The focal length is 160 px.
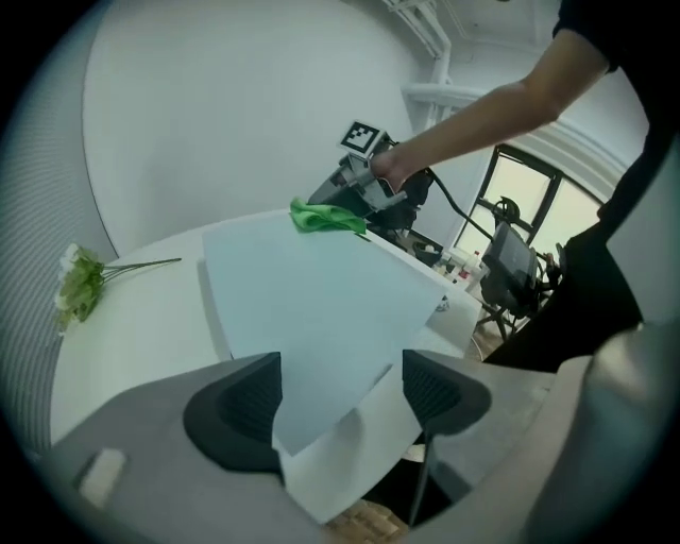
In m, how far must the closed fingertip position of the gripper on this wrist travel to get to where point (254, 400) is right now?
0.07

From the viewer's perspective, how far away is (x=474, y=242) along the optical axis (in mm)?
1887

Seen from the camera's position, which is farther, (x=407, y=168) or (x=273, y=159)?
(x=273, y=159)

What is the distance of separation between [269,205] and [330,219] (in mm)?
1149

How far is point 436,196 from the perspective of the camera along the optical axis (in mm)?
1880

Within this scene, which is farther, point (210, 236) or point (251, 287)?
point (210, 236)

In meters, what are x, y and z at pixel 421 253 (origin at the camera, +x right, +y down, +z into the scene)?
(0.496, -0.122, 0.949)

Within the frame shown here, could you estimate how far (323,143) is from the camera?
114.0 cm

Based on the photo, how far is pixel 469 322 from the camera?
9.00 inches

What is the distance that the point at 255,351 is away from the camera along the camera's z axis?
123 millimetres

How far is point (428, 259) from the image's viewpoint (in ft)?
3.06

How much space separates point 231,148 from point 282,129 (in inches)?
15.15

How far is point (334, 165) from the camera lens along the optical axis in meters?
1.33

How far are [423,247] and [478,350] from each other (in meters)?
0.92

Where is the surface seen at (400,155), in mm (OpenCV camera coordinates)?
(99, -203, 232)

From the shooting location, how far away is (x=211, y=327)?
6.47 inches

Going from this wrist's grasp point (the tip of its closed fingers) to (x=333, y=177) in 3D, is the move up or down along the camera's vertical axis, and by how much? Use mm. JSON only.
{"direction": "up", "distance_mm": 225}

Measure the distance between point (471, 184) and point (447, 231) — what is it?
70.8 centimetres

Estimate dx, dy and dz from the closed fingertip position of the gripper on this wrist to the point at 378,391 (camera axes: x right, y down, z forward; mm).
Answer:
(28, 67, 28)

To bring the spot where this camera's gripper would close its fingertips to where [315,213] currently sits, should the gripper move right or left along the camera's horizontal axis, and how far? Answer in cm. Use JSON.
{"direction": "left", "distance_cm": 5.9}

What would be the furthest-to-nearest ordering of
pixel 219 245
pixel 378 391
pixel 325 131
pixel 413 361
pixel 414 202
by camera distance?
pixel 414 202
pixel 325 131
pixel 219 245
pixel 378 391
pixel 413 361

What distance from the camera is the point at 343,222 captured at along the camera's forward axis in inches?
11.89

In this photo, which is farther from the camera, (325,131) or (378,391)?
(325,131)

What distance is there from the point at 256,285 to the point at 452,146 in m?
0.37

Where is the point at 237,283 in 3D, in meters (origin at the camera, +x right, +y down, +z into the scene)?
(-0.122, 0.012, 0.166)

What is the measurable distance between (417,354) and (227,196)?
52.71 inches

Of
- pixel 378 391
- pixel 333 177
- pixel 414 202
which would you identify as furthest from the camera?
pixel 414 202
